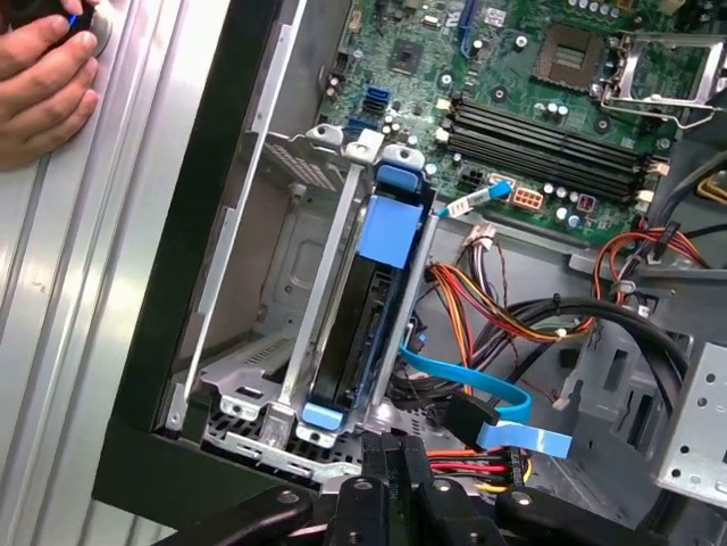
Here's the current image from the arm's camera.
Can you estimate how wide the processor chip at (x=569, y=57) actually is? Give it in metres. ~0.040 m.
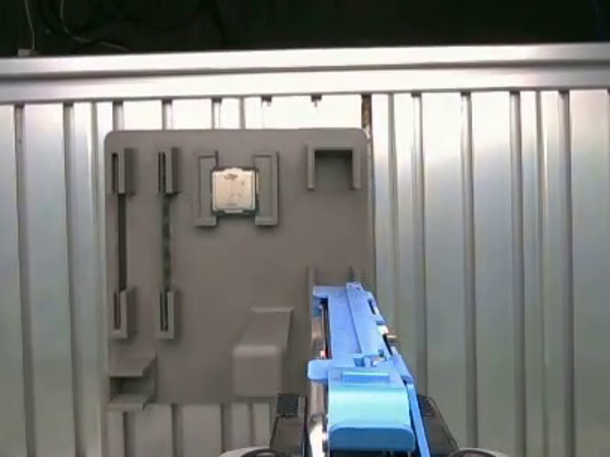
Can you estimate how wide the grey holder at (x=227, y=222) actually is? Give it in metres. ~0.204 m.
